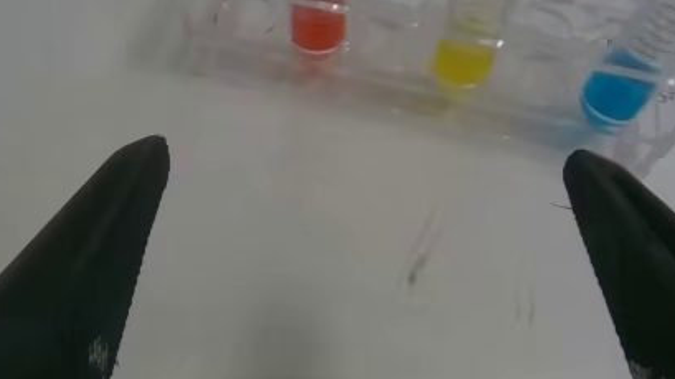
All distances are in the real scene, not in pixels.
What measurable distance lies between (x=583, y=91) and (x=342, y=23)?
121 mm

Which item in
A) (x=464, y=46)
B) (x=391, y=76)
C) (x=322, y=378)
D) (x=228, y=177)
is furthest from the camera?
(x=391, y=76)

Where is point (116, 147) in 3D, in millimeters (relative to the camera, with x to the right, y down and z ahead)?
(-115, -22, 274)

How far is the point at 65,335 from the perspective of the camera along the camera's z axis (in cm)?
7.5

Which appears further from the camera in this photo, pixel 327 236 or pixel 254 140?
pixel 254 140

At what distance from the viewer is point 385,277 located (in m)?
0.245

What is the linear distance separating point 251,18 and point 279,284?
156mm

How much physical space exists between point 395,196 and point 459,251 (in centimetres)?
4.0

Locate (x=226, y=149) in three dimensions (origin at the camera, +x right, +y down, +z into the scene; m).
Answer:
(-0.057, -0.021, 0.276)

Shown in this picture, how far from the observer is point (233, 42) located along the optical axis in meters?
0.305

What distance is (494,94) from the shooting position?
27.8 cm

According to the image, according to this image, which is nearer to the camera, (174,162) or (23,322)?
(23,322)

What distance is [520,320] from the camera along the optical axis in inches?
9.33

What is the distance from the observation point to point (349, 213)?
0.852 feet

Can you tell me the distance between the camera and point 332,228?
256 millimetres

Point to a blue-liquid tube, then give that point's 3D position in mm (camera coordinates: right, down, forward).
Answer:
(623,83), at (128, -48, 242)

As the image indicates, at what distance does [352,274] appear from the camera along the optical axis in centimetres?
24.5

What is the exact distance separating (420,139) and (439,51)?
4.7 centimetres
